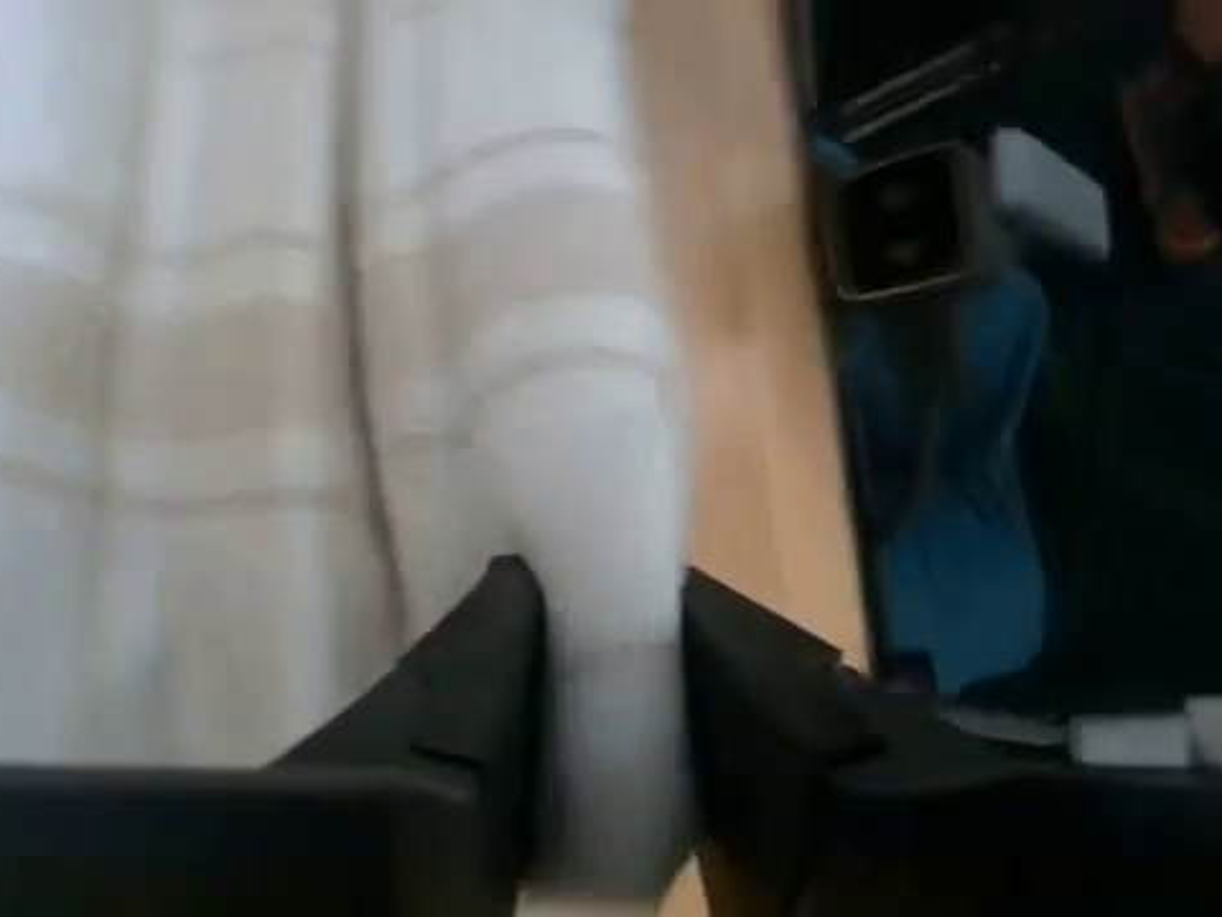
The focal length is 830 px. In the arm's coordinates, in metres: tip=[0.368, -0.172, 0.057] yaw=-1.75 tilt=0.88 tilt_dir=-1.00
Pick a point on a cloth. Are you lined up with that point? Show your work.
Cloth: at (49, 561)
Where the gripper would land if it went straight down: (354, 618)
Gap right in the picture ~ -0.052 m
Gap up in the picture ~ 0.008 m
Picture right, in the arm's axes = (cos(yaw), sin(yaw)) = (cos(-1.75), sin(-1.75)) = (-0.178, -0.984)
Picture up, in the arm's axes = (-sin(yaw), cos(yaw)) = (0.984, -0.178)
Move = gap right * picture right + gap up * picture up = -0.052 * (-0.178, -0.984) + 0.008 * (0.984, -0.178) = (0.017, 0.050) m
Goal = tip + move = (0.368, -0.172) + (0.017, 0.050) = (0.385, -0.122) m
Length of the move = sqrt(0.017**2 + 0.050**2) = 0.053 m
Lined up (within 0.02 m)? 0.053 >= 0.02, so no
